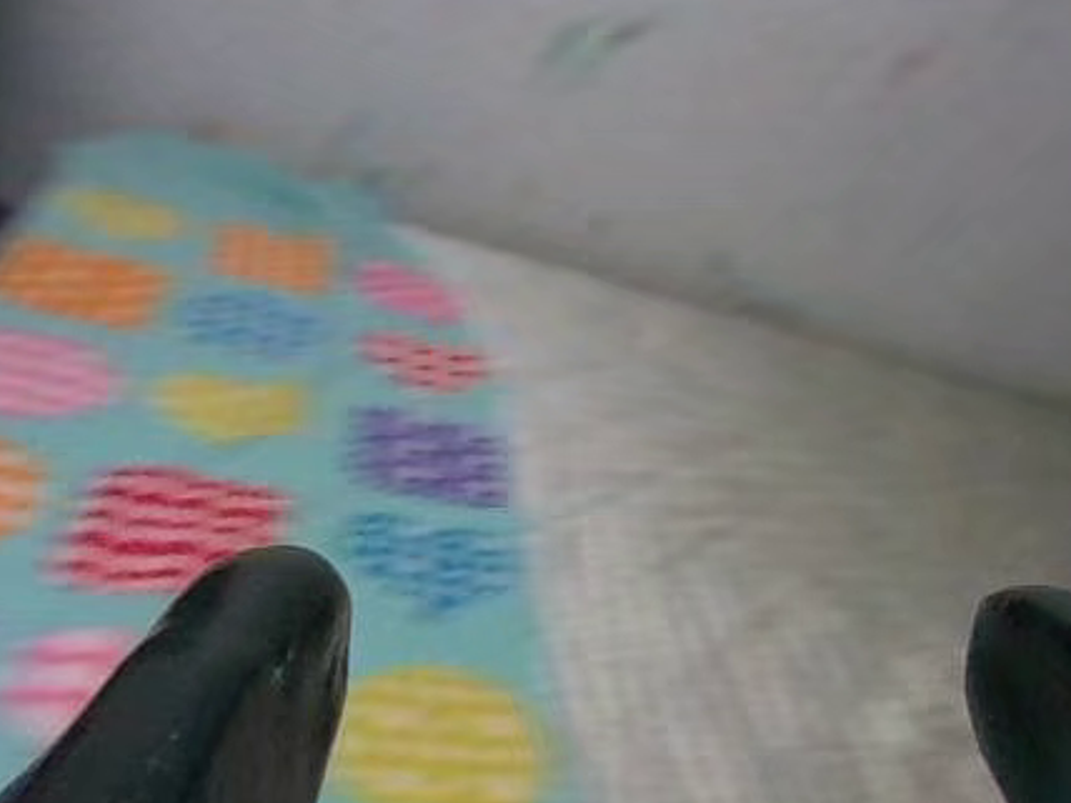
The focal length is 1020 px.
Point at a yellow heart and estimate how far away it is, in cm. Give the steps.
Pixel: (213, 406)
Opposite edges: (161, 409), (306, 409)
Apparent size = 306 − 161 = 145 px
Actual size ≈ 11.2 cm
Distance = focal length × actual size / apparent size = 1020 × 11.2 / 145 = 78.8 cm
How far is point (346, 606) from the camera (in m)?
0.100
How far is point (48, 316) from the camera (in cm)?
81.1
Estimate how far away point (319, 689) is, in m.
0.092
